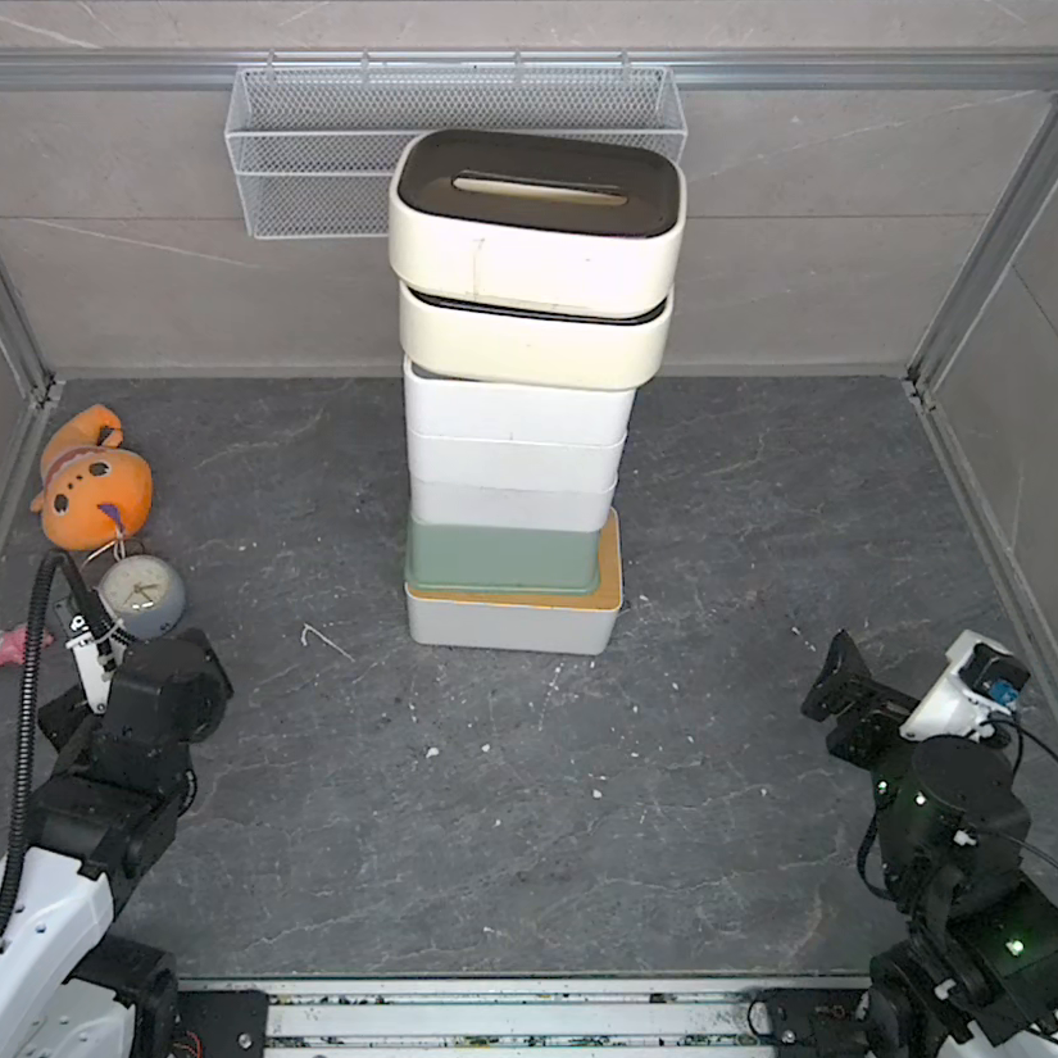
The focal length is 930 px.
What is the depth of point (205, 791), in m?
0.888
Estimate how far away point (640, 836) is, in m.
0.860
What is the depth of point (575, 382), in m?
0.696
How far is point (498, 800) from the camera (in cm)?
88.2
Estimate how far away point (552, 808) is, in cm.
87.4
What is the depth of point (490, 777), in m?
0.894
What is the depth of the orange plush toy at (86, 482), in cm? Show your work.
Physical size ≈ 11.9 cm
Edges: (38, 513), (135, 450)
Size in the image = √((135 - 38)² + (513 - 450)²) = 116 px
Depth = focal length × physical size / size in the image = 930 × 11.9 / 116 = 95.4 cm
